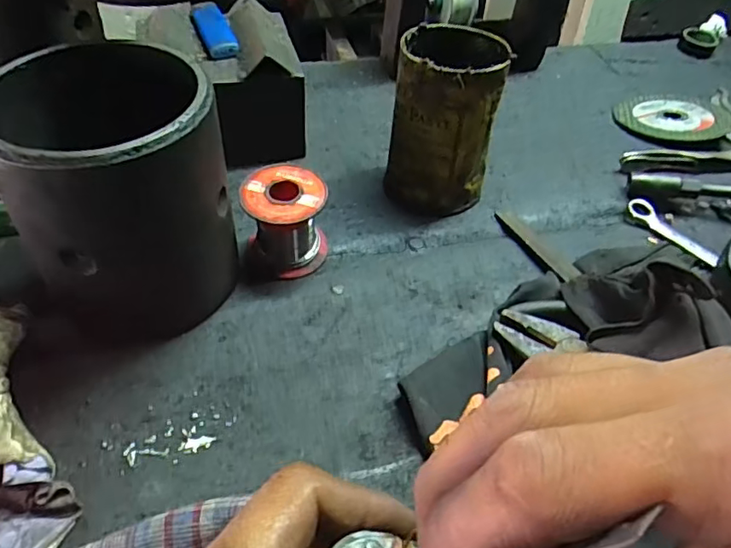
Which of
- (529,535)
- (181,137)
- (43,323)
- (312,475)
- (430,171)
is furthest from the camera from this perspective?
(430,171)

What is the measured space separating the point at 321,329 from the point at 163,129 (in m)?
0.151

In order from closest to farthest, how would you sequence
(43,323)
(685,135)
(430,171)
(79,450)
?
(79,450) < (43,323) < (430,171) < (685,135)

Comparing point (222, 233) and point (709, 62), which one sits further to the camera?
point (709, 62)

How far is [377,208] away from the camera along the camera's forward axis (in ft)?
1.390

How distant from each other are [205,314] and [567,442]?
0.853 ft

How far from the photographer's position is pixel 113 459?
0.947ft

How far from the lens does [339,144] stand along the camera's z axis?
1.595 ft

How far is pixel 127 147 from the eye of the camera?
0.240m

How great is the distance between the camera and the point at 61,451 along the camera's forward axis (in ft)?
0.952

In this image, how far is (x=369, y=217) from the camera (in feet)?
1.363

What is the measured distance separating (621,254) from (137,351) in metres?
0.322

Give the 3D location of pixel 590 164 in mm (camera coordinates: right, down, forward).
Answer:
(191, -93, 477)

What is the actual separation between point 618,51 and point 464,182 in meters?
0.402

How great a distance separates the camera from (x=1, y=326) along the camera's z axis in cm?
28.3

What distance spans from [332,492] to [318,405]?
135 mm

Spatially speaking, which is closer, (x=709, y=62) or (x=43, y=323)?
(x=43, y=323)

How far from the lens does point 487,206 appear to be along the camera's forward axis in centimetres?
43.2

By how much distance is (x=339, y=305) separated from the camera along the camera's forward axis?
0.355 meters

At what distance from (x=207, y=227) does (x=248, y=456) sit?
0.396 ft

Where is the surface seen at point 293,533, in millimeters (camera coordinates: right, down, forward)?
(-21, 75, 165)

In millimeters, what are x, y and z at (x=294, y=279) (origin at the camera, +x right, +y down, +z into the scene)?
(-47, 4, 372)

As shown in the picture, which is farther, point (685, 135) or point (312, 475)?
point (685, 135)
